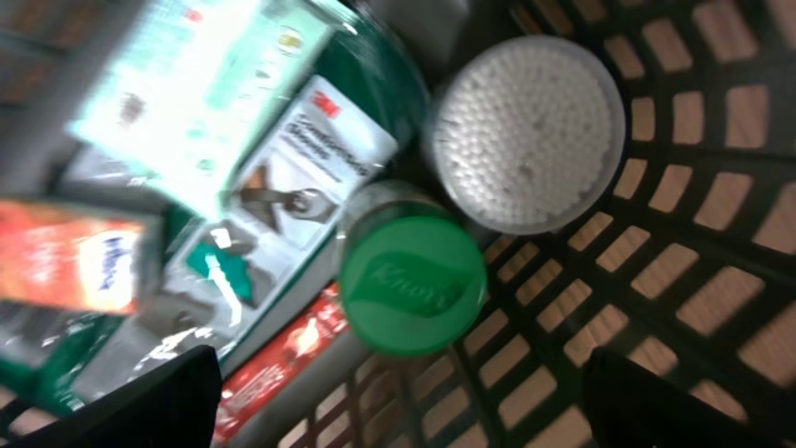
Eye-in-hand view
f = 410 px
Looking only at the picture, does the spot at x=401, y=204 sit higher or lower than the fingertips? Higher
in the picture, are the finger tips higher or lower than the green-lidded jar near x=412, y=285 Lower
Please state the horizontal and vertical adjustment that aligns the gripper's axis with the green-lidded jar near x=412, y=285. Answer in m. 0.005 m to the right, 0.025 m down
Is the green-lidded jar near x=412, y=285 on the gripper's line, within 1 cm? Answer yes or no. No
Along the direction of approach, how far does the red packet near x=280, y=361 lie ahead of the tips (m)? 0.122 m
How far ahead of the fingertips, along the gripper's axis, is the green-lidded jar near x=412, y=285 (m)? 0.070 m
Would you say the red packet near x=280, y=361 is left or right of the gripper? Left
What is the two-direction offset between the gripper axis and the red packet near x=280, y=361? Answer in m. 0.076 m to the left, 0.119 m down
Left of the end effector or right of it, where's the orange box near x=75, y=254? Left
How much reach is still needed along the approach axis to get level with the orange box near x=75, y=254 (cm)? 9.7 cm
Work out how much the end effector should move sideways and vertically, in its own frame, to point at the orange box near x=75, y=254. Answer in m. 0.158 m to the left, 0.027 m down
